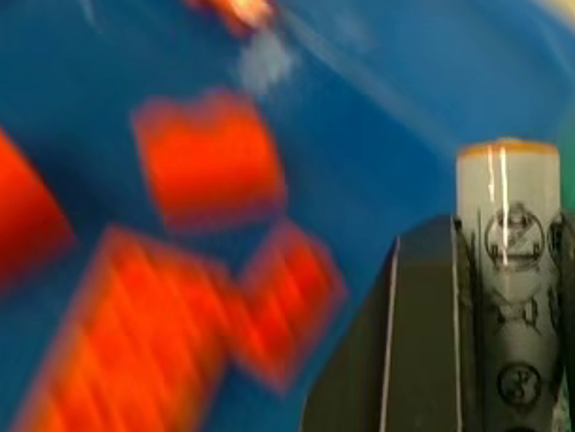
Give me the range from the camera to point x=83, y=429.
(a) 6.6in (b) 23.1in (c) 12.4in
a
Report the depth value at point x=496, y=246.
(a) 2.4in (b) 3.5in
b
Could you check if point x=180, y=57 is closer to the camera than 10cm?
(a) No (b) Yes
a
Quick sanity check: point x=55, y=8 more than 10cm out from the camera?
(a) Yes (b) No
a
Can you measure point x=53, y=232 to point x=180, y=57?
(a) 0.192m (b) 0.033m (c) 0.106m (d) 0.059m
d
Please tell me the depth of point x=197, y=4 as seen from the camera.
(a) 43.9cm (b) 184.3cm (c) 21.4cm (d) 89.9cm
c
